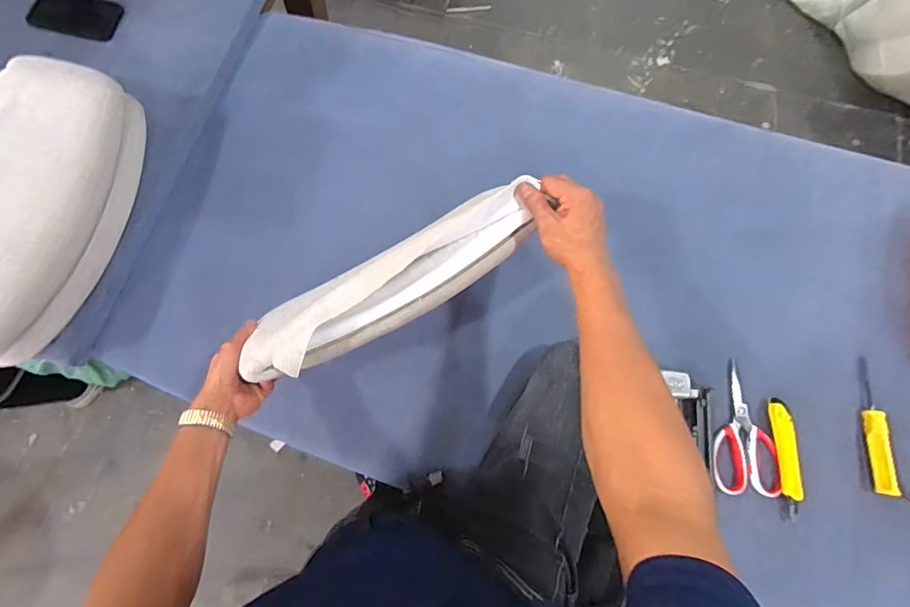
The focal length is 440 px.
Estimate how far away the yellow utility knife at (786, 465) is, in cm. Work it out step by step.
Opposite edges: (776, 398), (797, 514)
Real span across the line of sight: about 17.1 cm
Apparent span = sqrt((797 - 776)^2 + (514 - 398)^2) = 118 px
Distance from the camera = focal length * real span / apparent span = 440 * 17.1 / 118 = 63.8 cm
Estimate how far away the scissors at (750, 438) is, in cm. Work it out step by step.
Opposite edges: (732, 359), (751, 489)
Real span across the line of sight: about 19.4 cm
Apparent span = sqrt((751 - 732)^2 + (489 - 359)^2) = 131 px
Distance from the camera = focal length * real span / apparent span = 440 * 19.4 / 131 = 65.2 cm
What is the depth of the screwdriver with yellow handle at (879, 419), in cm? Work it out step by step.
Opposite edges: (859, 359), (889, 496)
Real span across the line of sight: about 20.7 cm
Apparent span = sqrt((889 - 859)^2 + (496 - 359)^2) = 140 px
Distance from the camera = focal length * real span / apparent span = 440 * 20.7 / 140 = 65.1 cm
